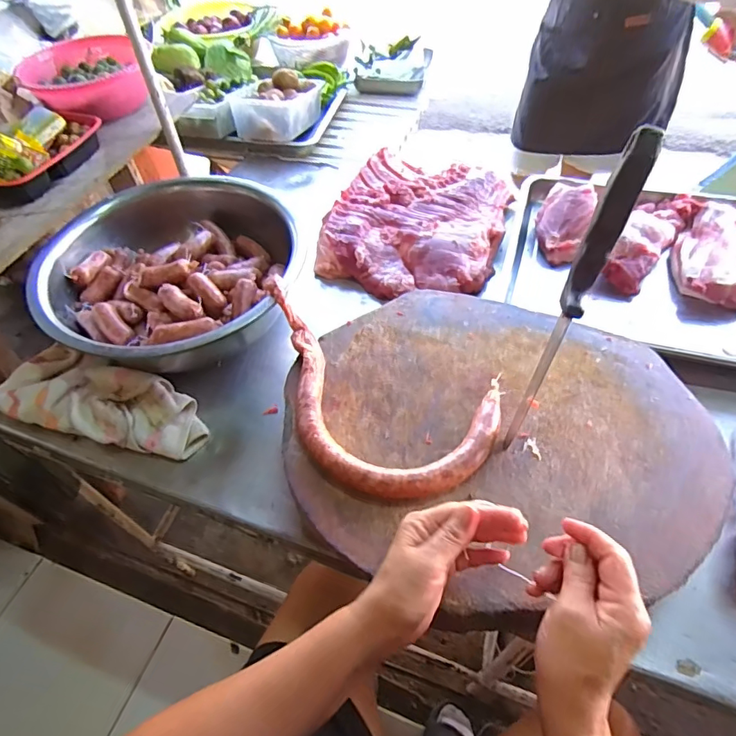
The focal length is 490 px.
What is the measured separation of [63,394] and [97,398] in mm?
44

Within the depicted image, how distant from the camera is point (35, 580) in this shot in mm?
1142

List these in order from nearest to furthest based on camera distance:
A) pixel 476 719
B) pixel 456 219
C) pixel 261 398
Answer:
pixel 261 398 → pixel 456 219 → pixel 476 719

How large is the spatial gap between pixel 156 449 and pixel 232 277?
0.260 m

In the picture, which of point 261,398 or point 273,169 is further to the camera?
point 273,169

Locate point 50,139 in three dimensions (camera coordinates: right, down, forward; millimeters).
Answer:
(-489, -352, 753)

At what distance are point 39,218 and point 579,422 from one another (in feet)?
2.615

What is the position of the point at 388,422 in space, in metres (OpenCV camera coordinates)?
(0.023, 0.060, 0.543)

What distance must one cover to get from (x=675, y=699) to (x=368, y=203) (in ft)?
3.781

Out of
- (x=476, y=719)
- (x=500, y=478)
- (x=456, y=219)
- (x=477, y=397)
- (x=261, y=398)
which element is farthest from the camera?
(x=476, y=719)

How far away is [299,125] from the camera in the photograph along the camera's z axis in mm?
1043

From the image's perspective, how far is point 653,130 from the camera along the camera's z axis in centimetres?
30.9

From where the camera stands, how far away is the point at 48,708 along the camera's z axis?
1034 millimetres

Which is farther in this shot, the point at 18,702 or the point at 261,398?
the point at 18,702

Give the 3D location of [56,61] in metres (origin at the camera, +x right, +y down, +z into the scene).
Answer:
(-0.593, -0.583, 0.929)

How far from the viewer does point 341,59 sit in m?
1.338

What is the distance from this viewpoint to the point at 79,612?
3.685ft

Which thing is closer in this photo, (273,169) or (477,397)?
(477,397)

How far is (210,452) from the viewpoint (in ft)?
2.085

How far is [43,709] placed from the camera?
1.032 metres

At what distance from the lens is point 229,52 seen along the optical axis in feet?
3.938

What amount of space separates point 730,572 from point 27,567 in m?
1.365

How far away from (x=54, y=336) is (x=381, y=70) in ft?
3.369
